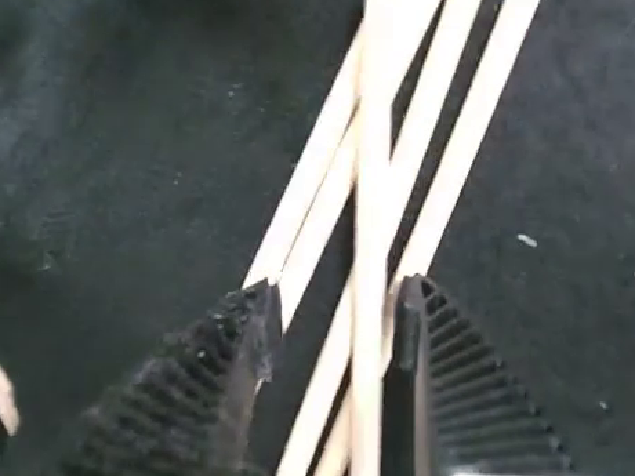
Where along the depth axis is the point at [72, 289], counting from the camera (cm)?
13.4 centimetres
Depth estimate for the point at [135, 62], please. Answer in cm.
12.2 centimetres
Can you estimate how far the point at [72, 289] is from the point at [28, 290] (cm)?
0.9 centimetres
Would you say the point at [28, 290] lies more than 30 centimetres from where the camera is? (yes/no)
no
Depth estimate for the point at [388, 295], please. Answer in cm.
13.3 centimetres
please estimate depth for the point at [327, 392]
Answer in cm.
13.6 centimetres
